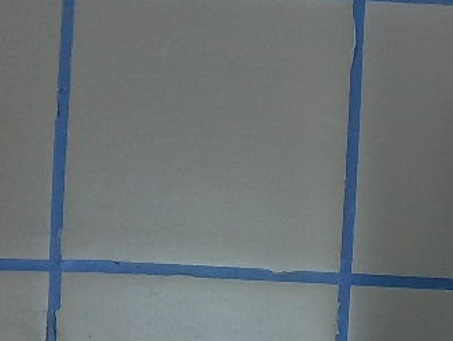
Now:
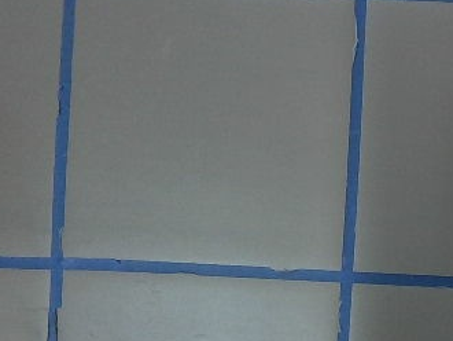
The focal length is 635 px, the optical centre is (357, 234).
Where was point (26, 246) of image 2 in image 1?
[25, 248]
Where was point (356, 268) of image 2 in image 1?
[354, 270]
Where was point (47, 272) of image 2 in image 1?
[45, 274]
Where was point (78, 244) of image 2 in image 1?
[77, 245]
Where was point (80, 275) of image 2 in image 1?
[78, 277]
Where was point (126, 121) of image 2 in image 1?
[125, 123]
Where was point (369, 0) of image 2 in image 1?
[368, 3]
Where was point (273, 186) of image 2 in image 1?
[272, 188]
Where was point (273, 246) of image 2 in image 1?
[272, 248]
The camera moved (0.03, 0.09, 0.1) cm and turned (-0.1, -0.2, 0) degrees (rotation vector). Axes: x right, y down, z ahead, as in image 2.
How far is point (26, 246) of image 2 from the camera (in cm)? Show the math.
Match in image 1: (25, 248)
Lens distortion: small
Corrected for the turn = (25, 248) rotated by (0.1, 0.2, 0) degrees = (28, 247)
Disparity in x = 28 - 26 = 2 px, too small to triangulate
Depth ≈ 52.6 cm
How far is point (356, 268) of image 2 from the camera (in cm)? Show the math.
Match in image 1: (354, 270)
Lens distortion: small
Corrected for the turn = (354, 270) rotated by (0.1, 0.2, 0) degrees = (356, 269)
Disparity in y = 269 - 268 = 1 px, too small to triangulate
Depth ≈ 53.5 cm
